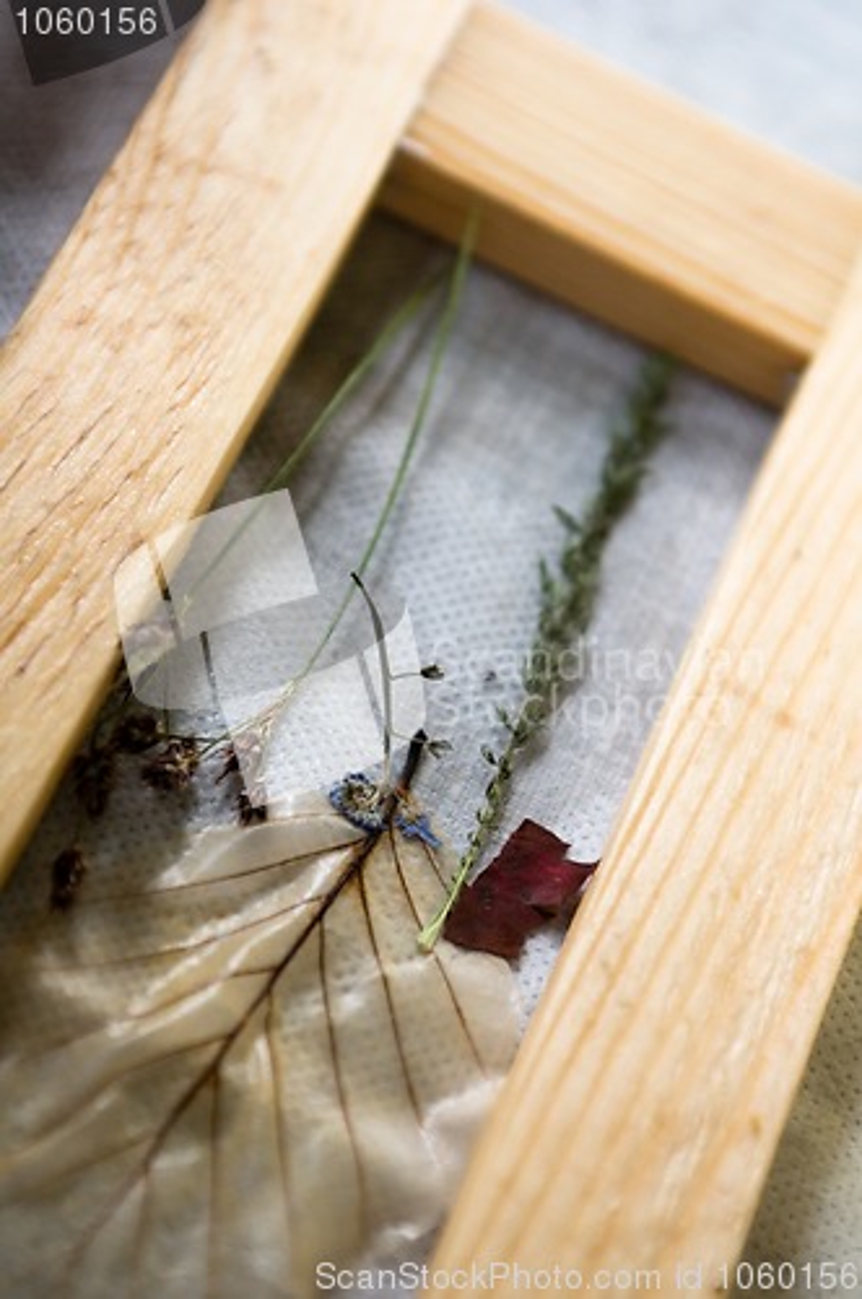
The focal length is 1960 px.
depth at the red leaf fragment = 28.2 cm
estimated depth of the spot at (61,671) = 27.1 cm
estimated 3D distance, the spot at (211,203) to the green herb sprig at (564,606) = 8.2 cm
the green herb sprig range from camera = 30.4 cm
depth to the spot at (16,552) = 27.5 cm
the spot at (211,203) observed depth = 30.0 cm
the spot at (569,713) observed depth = 29.8 cm
